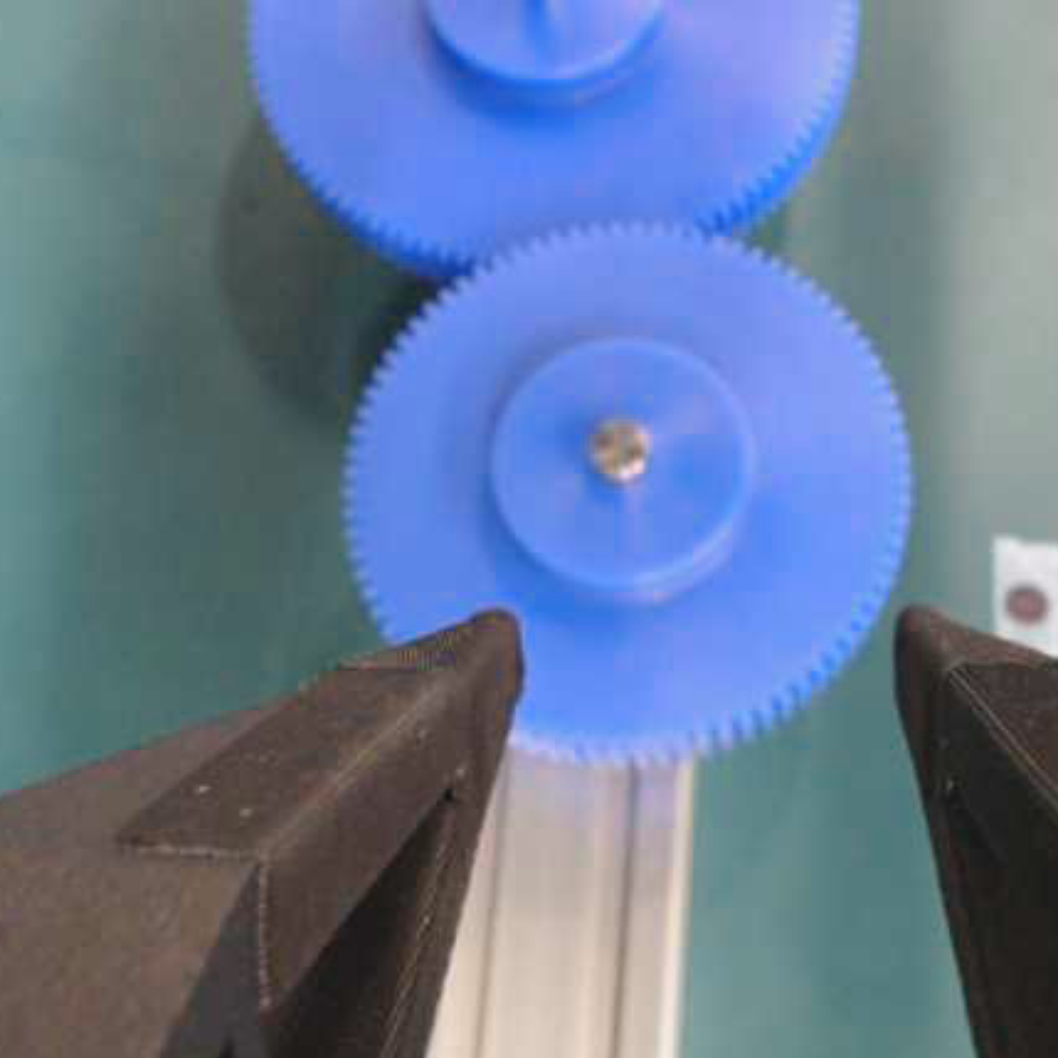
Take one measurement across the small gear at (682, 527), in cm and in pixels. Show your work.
Actual span ≈ 12.1 cm
Opposite edges: (420, 315), (846, 660)
Span in the image = √((846 - 420)² + (660 - 315)²) = 548 px
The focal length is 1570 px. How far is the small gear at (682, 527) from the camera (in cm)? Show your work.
Distance = focal length · actual span / span in the image = 1570 · 12.1 / 548 = 34.7 cm
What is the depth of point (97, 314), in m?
0.422
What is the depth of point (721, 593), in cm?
32.3
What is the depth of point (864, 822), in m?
0.366
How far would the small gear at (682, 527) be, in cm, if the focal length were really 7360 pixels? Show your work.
Distance = focal length · actual span / span in the image = 7360 · 12.1 / 548 = 162.5 cm
